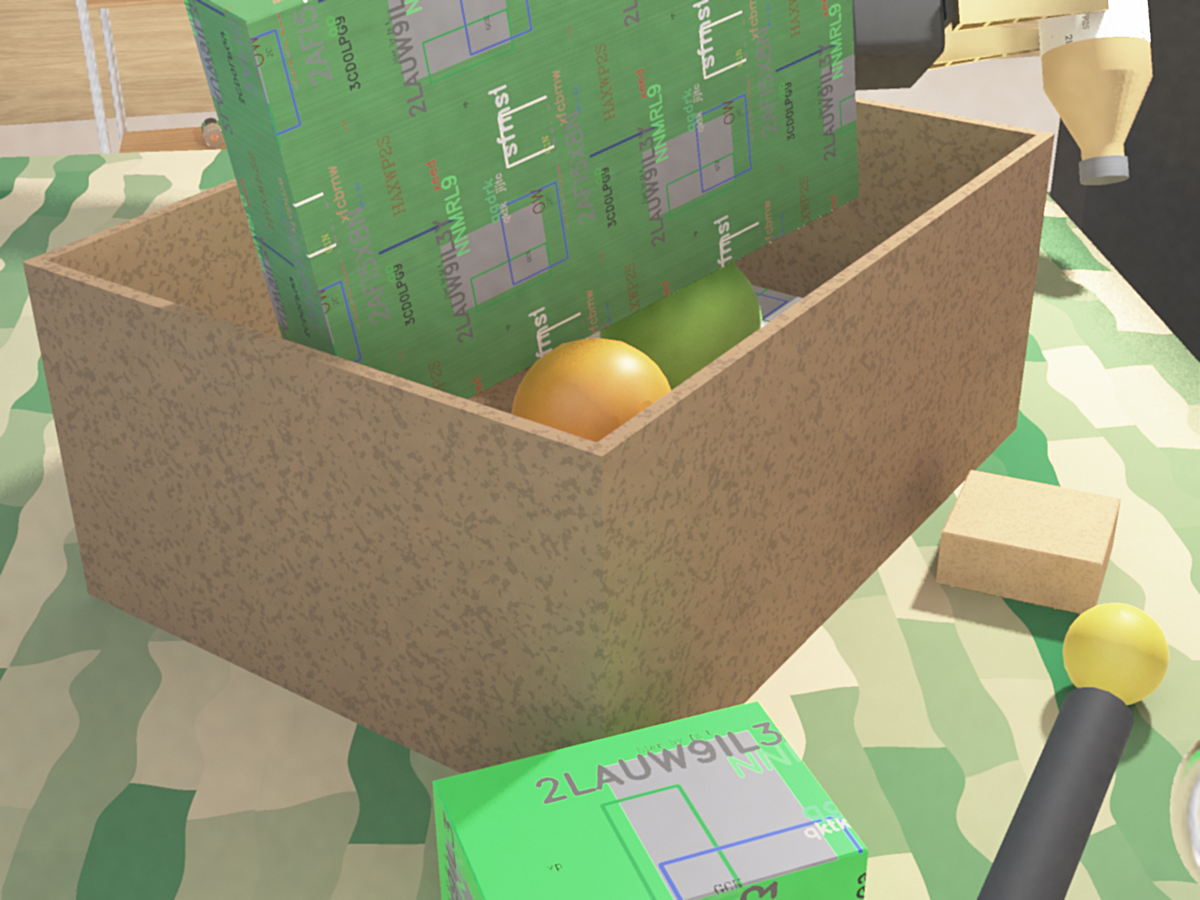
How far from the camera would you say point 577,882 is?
0.520 m

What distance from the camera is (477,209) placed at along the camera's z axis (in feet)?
2.154

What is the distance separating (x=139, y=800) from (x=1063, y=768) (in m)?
0.364

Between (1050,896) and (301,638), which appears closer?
(1050,896)

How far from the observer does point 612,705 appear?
598mm

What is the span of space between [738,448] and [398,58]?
19.4cm

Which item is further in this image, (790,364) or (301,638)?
(301,638)

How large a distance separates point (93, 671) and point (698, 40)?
38.1cm

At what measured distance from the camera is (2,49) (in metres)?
3.690

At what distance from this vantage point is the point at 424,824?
2.083 ft

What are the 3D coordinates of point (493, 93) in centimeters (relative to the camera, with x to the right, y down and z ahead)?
(-4.2, -13.9, 63.7)

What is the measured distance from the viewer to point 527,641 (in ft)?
1.978

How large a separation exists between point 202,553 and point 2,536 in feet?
0.572

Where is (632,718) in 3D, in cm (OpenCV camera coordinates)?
(1.2, 10.1, 61.4)

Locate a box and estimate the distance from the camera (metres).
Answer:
(1028,542), 0.753 metres

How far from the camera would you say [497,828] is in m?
0.542

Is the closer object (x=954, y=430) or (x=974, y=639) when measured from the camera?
(x=974, y=639)

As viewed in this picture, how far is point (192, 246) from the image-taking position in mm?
761
